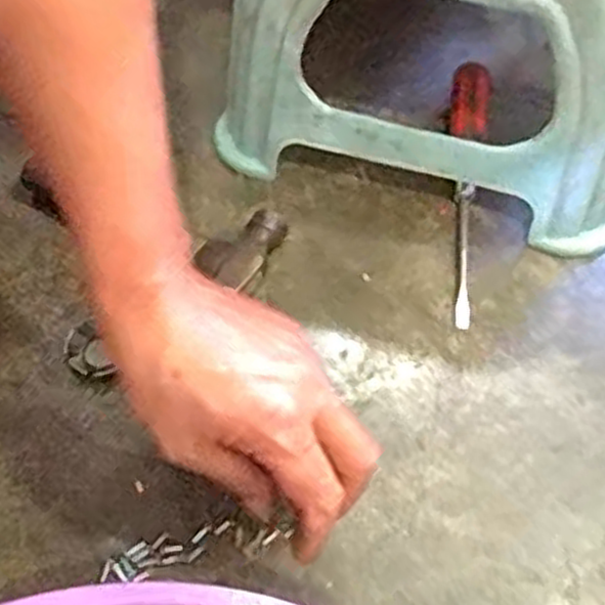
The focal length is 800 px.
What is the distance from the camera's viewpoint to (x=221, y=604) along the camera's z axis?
33.3 cm

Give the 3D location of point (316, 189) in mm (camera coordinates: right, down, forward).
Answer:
(10, -77, 551)

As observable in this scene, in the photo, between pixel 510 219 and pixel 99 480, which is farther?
pixel 510 219

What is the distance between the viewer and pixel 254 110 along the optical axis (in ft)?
1.701

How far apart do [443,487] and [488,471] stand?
0.028 m

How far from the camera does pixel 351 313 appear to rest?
0.498 meters

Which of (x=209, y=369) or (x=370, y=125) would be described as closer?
(x=209, y=369)

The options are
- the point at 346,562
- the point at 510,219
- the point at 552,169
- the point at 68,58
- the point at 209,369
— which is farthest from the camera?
the point at 510,219

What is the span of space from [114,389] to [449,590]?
21.9 cm

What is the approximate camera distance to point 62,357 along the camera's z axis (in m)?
0.473

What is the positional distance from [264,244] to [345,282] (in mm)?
58

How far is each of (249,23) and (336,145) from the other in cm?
9.1

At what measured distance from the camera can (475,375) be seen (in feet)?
1.583

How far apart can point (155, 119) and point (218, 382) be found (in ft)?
0.370

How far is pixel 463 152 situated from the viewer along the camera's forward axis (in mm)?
484

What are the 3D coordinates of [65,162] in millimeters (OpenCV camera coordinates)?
(-96, -56, 320)

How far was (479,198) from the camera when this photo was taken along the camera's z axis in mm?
540

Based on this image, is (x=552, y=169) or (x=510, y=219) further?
(x=510, y=219)

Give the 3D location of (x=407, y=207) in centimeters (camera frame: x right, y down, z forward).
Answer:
(7.1, -6.4, 54.1)

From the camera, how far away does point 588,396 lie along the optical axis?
1.560 feet

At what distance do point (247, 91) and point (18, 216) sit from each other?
0.568ft

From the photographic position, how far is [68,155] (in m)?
0.316

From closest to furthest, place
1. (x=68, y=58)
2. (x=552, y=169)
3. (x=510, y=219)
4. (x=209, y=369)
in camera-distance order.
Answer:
(x=68, y=58), (x=209, y=369), (x=552, y=169), (x=510, y=219)
